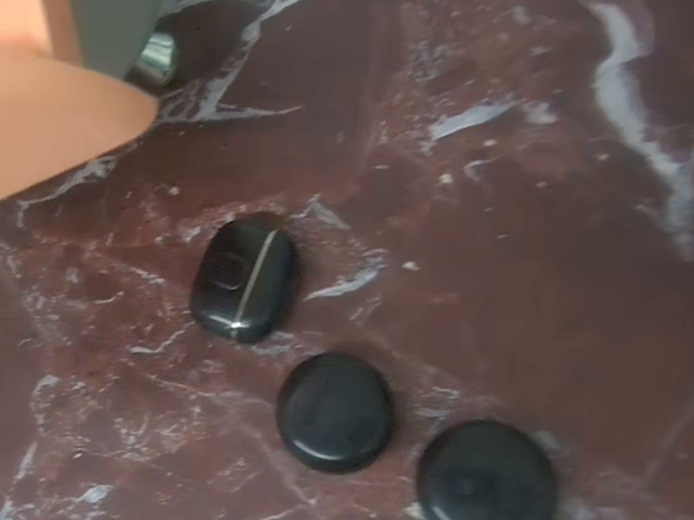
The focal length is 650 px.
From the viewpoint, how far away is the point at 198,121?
355mm

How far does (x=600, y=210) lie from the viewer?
32.0cm

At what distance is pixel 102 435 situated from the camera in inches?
12.00

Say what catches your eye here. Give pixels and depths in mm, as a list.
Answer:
- black cases (333, 410): 281 mm

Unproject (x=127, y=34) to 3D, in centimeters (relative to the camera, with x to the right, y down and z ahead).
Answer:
(-10.2, -9.8, 30.5)

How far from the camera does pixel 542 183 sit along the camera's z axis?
326mm

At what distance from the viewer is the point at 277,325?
1.036 ft

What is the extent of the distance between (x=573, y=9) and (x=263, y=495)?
0.242 meters

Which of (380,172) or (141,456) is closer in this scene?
(141,456)

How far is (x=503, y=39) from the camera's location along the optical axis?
1.147 ft

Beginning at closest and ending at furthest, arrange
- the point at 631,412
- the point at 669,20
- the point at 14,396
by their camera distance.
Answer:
the point at 631,412
the point at 14,396
the point at 669,20

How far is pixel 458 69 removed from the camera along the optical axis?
1.141 feet

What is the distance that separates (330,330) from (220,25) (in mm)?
171

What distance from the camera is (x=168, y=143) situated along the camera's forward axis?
353 millimetres

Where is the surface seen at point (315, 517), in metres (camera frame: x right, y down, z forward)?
(-0.014, 0.106, 0.286)

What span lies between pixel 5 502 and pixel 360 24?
29.1 centimetres

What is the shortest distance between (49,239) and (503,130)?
229 millimetres

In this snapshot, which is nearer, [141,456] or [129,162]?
[141,456]
